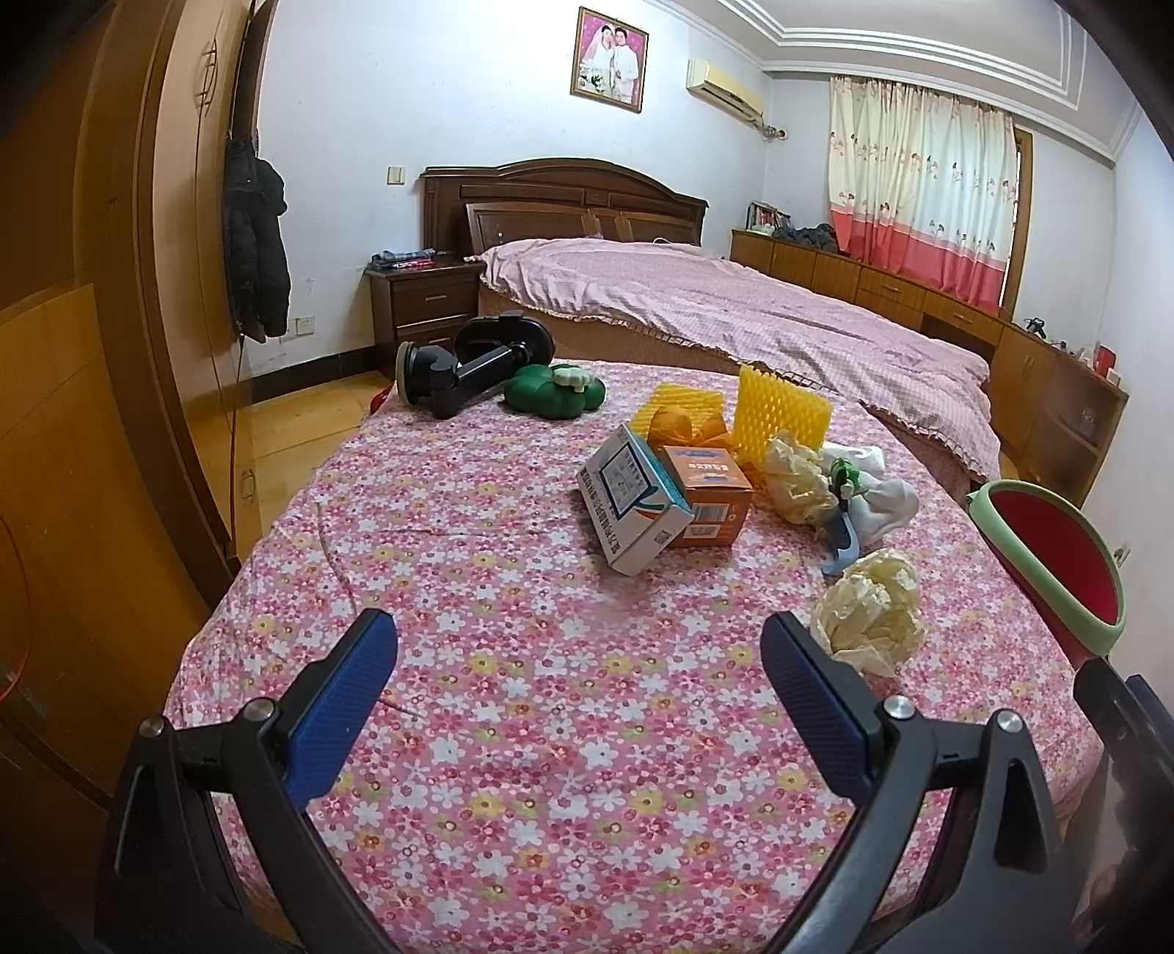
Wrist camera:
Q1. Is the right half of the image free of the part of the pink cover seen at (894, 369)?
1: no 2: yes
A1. 1

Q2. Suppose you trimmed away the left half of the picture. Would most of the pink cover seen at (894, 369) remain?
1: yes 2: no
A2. 1

